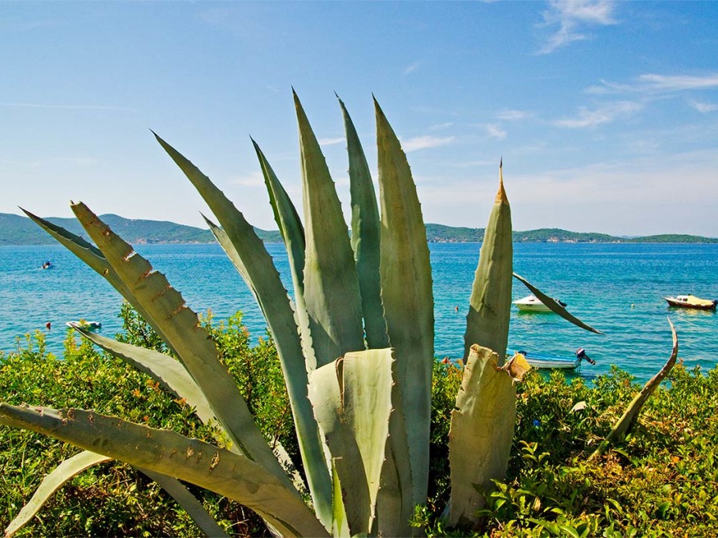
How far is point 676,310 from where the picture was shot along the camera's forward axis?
3508 centimetres

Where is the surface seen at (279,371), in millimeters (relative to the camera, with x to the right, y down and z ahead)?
(-439, 566, 3185)

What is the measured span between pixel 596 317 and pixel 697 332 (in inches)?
247

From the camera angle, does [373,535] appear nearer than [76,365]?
Yes

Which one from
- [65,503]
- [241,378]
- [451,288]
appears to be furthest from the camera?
[451,288]

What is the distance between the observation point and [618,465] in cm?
221

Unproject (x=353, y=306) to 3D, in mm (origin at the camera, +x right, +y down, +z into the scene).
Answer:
(-22, 157, 2382)

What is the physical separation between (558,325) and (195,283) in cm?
4440

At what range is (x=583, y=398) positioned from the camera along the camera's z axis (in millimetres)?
3024

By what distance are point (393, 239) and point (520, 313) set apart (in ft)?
106

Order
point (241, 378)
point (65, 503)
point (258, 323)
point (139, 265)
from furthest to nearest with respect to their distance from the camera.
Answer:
point (258, 323) > point (241, 378) > point (65, 503) > point (139, 265)

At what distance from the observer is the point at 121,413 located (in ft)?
9.06

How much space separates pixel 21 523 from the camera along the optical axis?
5.81 ft

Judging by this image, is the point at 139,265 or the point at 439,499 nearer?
the point at 139,265

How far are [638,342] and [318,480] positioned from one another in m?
24.2

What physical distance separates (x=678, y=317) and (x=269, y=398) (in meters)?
34.9

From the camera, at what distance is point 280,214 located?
2631 mm

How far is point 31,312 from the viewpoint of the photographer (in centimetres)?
3534

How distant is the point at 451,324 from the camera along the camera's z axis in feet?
89.6

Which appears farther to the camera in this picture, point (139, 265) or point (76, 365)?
point (76, 365)

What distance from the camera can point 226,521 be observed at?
2339 mm

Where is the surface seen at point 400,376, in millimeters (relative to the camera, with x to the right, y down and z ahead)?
(170, 439, 2337)

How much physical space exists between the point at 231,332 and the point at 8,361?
134 centimetres
